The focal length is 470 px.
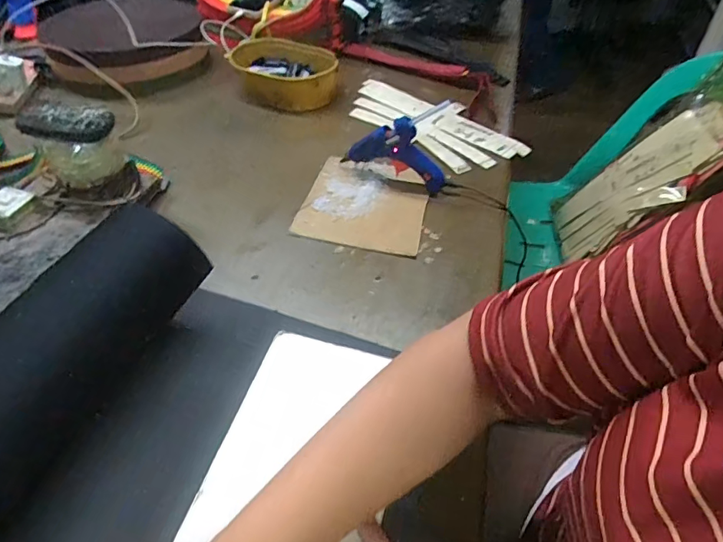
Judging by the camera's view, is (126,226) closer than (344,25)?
Yes

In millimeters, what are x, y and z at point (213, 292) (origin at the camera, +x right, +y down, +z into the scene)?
(-159, 23, 502)

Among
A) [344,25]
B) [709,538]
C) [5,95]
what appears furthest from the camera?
[344,25]

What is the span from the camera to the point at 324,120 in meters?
0.788

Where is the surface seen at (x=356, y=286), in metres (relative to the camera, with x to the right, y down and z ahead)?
(-0.006, 0.017, 0.515)

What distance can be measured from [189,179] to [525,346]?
1.663ft

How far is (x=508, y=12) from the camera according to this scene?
3.281 ft

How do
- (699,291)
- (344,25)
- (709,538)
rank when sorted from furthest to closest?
(344,25) > (699,291) > (709,538)

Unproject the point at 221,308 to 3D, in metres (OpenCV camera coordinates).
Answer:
(-0.144, 0.038, 0.480)

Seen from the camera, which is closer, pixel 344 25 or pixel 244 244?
pixel 244 244

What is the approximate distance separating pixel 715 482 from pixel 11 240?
0.641 metres

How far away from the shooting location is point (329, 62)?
0.807 metres

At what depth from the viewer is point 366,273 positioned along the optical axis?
1.738 feet

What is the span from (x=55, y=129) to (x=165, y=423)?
339 millimetres

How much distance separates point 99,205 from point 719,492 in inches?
24.06

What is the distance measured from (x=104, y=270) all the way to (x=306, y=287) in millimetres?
195

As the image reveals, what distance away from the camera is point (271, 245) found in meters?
0.559

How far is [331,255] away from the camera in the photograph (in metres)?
0.550

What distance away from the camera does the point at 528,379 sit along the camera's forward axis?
28.9 centimetres

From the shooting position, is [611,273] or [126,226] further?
[126,226]

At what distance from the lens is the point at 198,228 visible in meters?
0.572

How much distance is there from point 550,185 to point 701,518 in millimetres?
960

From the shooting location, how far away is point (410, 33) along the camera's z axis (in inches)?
38.83
